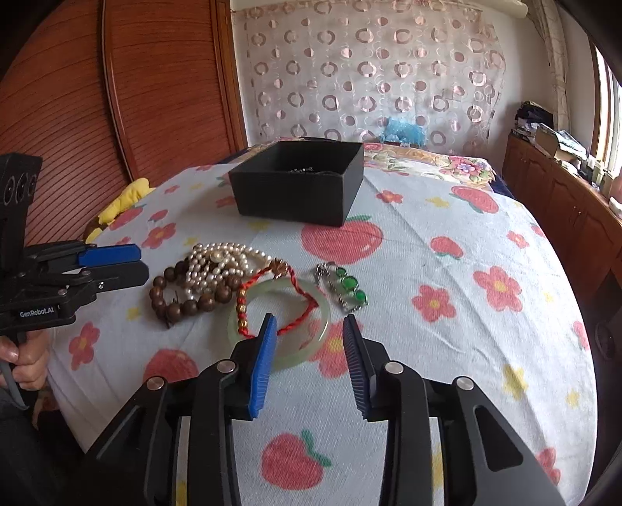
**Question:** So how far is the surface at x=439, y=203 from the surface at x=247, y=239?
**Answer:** 23.7 cm

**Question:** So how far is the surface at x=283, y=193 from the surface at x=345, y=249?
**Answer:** 8.4 cm

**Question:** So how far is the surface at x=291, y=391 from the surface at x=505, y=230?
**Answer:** 29.4 cm

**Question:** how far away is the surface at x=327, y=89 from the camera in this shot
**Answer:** 166.7 cm

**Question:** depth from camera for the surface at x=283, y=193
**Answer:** 23.4 cm

